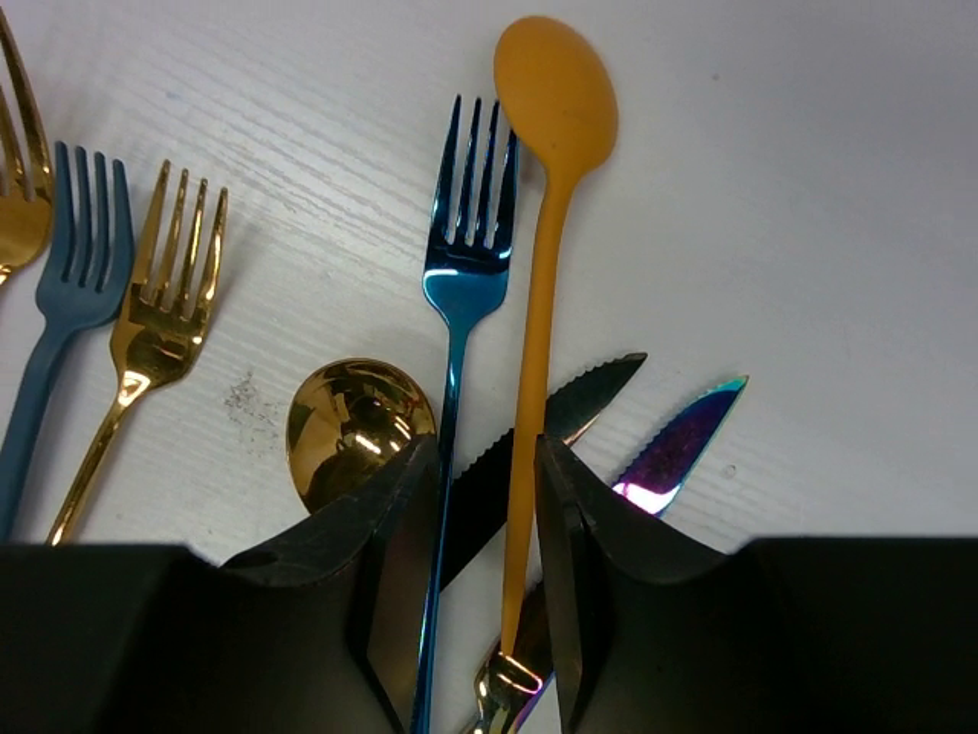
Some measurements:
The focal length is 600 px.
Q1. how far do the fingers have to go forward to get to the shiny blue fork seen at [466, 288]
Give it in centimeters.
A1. 4.5 cm.

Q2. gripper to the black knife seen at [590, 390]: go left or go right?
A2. Right.

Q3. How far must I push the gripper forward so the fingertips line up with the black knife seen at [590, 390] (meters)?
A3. 0.025 m.

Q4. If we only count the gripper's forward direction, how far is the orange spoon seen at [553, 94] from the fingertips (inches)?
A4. 3.1 in.

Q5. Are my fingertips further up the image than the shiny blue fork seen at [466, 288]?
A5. No.

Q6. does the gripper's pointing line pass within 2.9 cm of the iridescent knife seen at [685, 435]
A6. No.

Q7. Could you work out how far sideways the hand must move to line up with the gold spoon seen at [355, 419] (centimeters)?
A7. 3.2 cm to the left.

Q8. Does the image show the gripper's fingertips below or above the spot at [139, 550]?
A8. Above.

